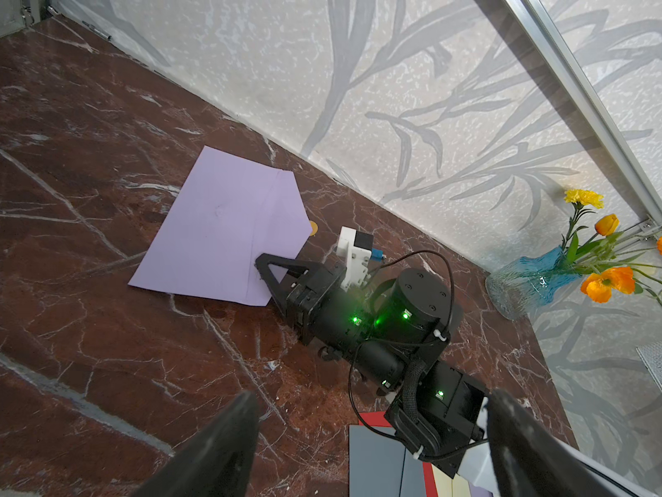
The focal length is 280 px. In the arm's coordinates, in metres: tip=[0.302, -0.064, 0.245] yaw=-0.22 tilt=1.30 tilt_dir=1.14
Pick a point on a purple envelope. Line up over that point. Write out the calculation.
Purple envelope: pixel (237, 216)
Spot straight below the gripper: (200, 477)
Offset right in the picture ≈ -0.058 m (measured parallel to the ground, though from here the point appears right of the landing spot)
Offset up in the picture ≈ 0.261 m
Picture right, in the arm's axes = (cos(yaw), sin(yaw)) = (cos(-0.22), sin(-0.22)) = (0.976, -0.218)
Picture up, in the arm's axes = (-sin(yaw), cos(yaw)) = (0.218, 0.976)
Move = offset right × picture right + offset up × picture up = -0.058 × (0.976, -0.218) + 0.261 × (0.218, 0.976) = (0.000, 0.267) m
Goal = tip + move = (0.302, -0.064) + (0.000, 0.267) = (0.302, 0.203) m
Distance to move = √(0.000² + 0.267²) = 0.267 m
Lined up already (within 0.02 m)? 0.267 ≥ 0.02, so no
